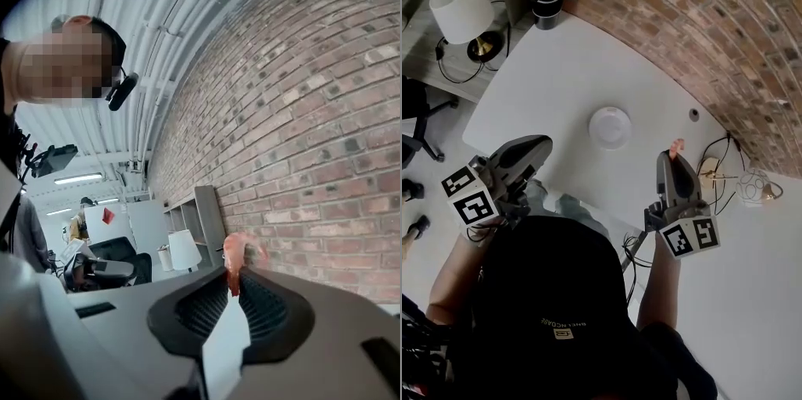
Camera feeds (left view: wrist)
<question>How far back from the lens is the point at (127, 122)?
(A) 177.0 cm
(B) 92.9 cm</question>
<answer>A</answer>
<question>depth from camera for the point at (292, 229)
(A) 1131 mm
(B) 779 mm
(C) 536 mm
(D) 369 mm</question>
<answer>D</answer>
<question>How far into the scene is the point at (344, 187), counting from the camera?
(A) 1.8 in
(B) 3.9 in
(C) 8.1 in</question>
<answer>C</answer>
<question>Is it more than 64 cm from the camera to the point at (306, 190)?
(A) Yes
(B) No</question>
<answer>B</answer>
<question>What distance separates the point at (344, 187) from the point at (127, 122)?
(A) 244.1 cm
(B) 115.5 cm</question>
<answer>A</answer>
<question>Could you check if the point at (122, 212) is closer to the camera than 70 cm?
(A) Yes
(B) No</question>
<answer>B</answer>
